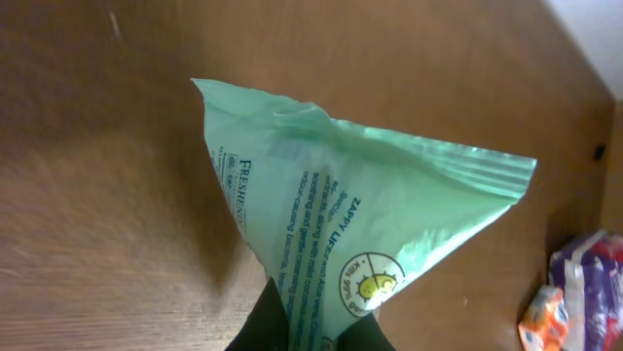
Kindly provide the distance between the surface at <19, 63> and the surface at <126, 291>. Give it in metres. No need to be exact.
approx. 0.10 m
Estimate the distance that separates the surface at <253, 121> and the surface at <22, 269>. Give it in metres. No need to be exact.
approx. 0.10 m
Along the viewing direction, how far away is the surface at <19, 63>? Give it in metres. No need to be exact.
approx. 0.11 m
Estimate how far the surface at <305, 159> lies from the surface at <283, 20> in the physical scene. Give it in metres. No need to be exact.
approx. 0.13 m
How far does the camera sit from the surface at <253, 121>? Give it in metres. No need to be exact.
approx. 0.10 m
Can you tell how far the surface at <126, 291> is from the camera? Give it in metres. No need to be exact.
approx. 0.14 m
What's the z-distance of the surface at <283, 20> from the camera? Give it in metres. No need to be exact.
approx. 0.18 m
